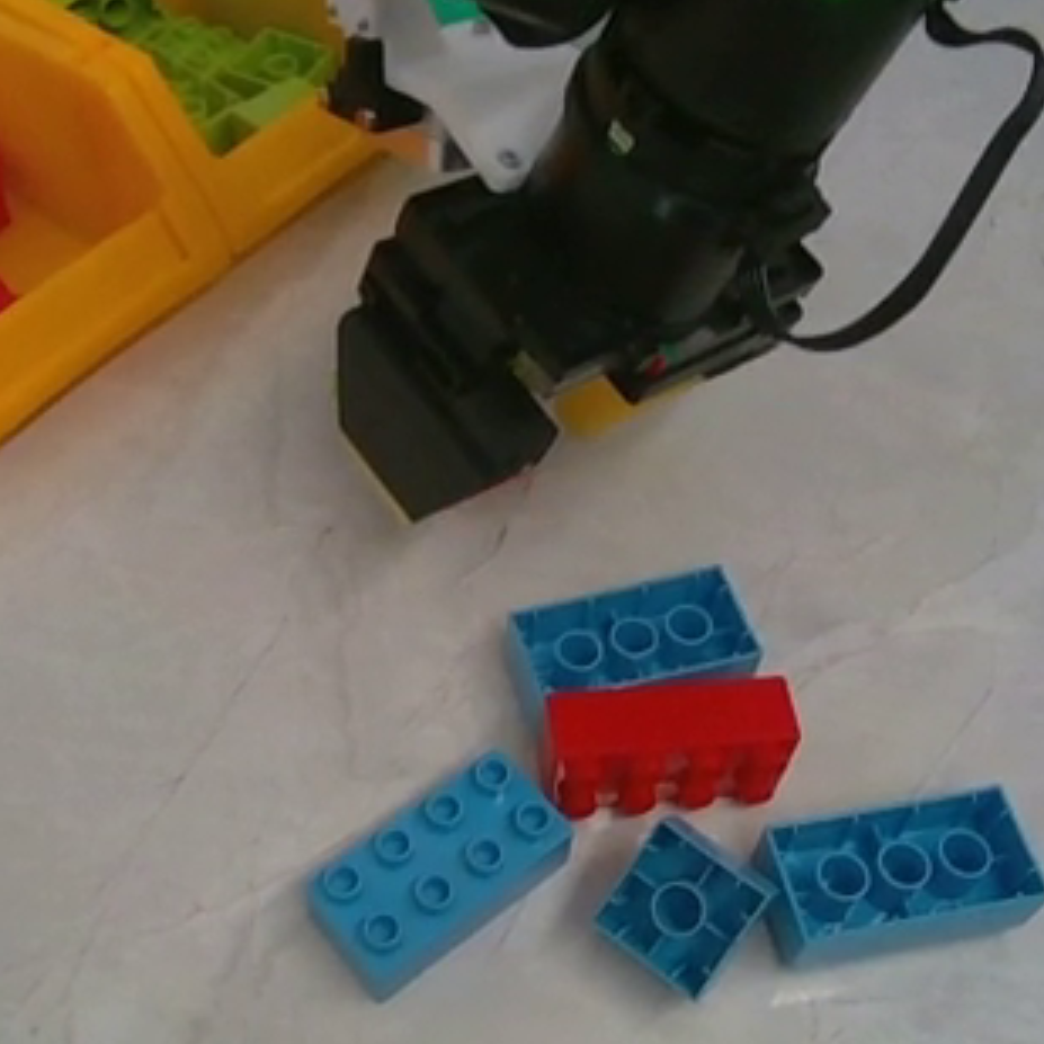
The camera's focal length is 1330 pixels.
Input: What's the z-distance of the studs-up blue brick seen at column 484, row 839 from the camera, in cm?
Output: 33.2 cm.
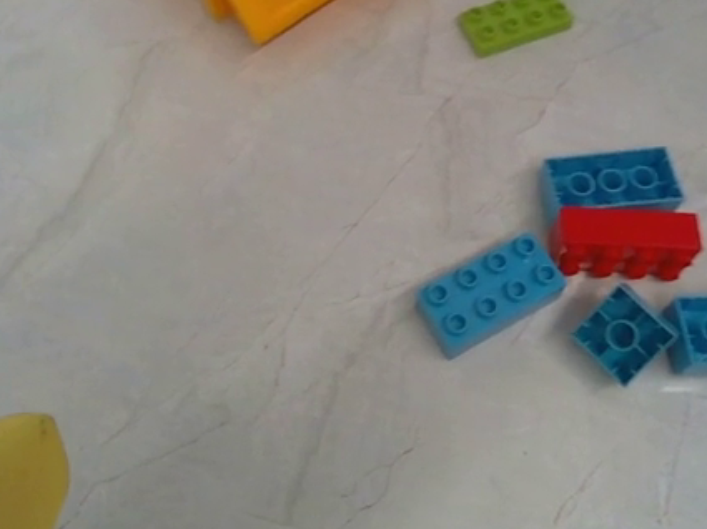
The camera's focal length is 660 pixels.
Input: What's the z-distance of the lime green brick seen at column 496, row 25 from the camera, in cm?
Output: 39.4 cm.
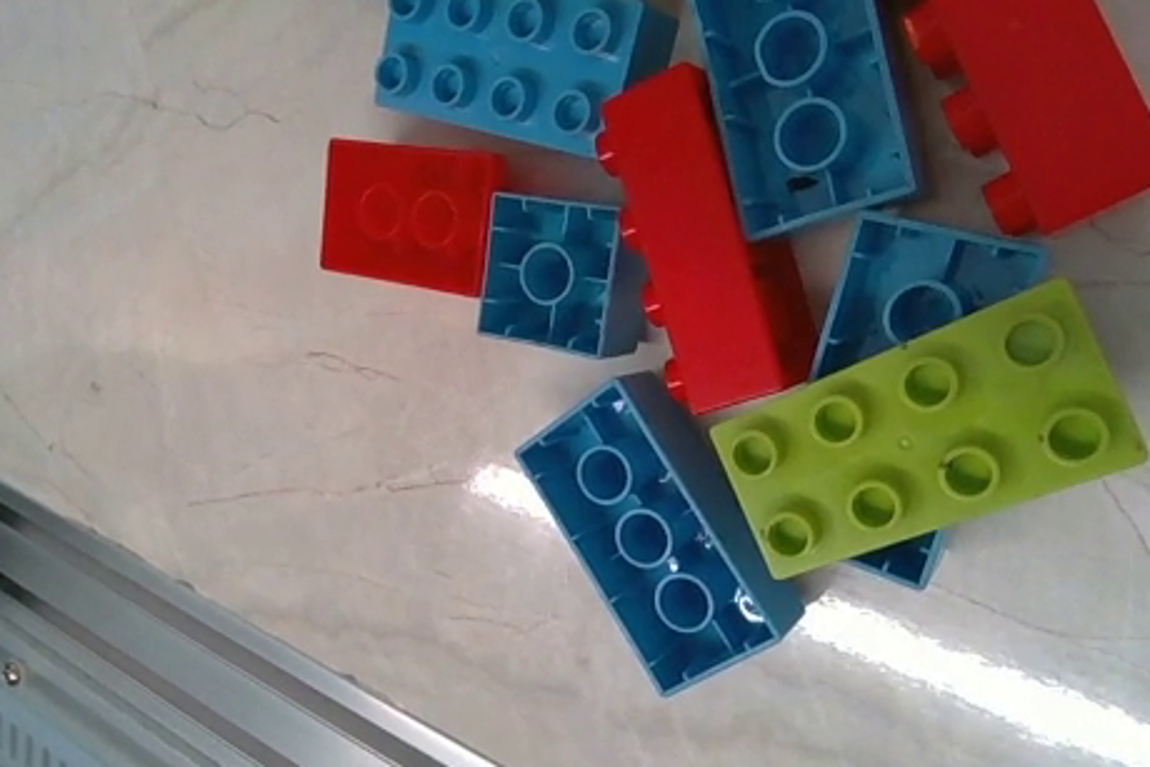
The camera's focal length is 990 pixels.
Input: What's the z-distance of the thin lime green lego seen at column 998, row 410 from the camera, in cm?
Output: 15.8 cm.
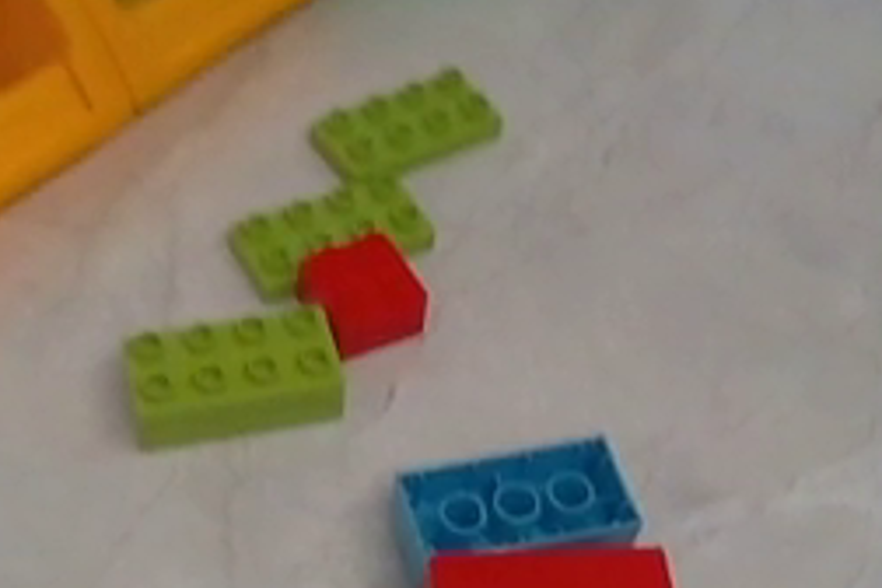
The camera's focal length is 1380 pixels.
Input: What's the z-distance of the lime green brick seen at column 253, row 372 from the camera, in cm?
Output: 40.9 cm.
